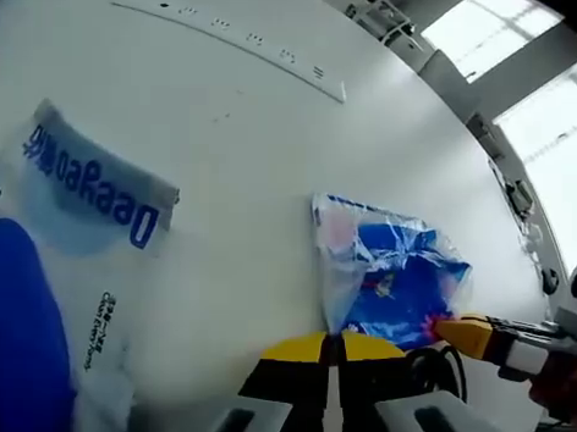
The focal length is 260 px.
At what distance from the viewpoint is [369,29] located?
2.315m

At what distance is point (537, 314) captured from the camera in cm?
47.9

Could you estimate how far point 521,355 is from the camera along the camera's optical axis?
101 millimetres

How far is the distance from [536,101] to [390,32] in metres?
1.782

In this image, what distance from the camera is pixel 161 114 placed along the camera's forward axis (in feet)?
0.441

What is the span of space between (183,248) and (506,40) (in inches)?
144.10

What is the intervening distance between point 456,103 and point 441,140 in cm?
89.9

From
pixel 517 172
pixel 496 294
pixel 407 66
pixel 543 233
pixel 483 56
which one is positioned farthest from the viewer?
pixel 483 56

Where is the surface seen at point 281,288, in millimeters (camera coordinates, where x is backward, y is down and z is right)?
(-128, 37, -4)

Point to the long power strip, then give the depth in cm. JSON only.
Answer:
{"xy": [236, 37], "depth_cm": 21.6}

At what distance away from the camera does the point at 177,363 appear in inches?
3.40

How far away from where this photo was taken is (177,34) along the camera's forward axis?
0.565ft

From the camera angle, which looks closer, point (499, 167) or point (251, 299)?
point (251, 299)

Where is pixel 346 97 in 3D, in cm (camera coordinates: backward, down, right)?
(-27.7, -14.2, 6.4)

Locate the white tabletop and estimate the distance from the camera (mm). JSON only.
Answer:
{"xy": [240, 137], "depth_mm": 160}

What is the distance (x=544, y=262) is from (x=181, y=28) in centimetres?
234.1

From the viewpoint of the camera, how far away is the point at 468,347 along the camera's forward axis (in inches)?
5.34

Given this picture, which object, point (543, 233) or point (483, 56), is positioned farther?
point (483, 56)

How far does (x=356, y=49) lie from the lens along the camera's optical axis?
16.67 inches
